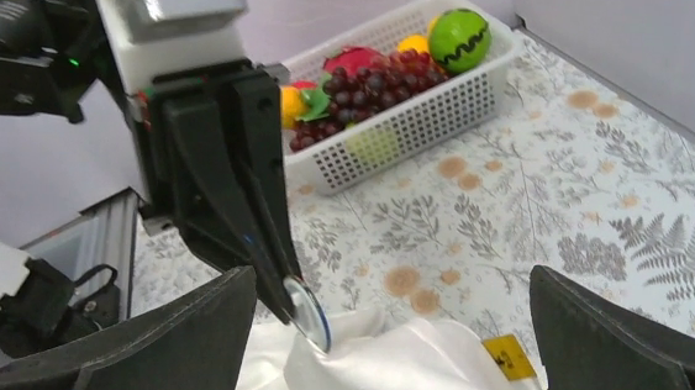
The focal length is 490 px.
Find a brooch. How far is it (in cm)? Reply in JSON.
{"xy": [306, 312], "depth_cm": 24.3}
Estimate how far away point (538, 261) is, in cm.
50.1
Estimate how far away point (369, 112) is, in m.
0.613
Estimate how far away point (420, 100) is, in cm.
57.5
